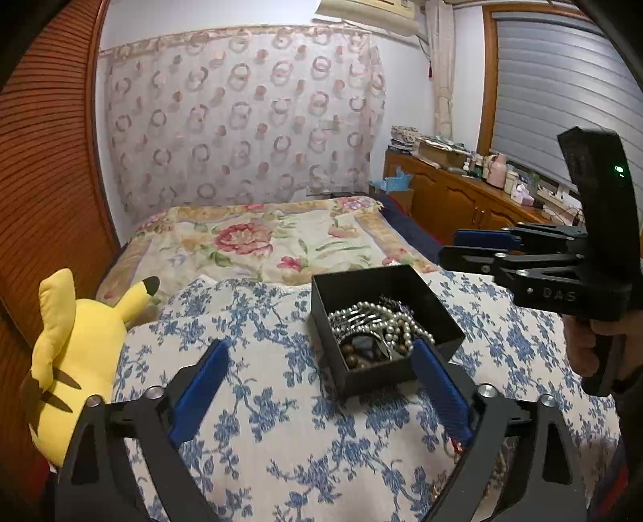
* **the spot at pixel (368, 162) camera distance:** 203.1 cm
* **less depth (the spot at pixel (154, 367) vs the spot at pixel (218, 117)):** The spot at pixel (154, 367)
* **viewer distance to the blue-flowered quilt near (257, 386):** 22.2 cm
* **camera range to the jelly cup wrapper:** No jelly cup wrapper in this image
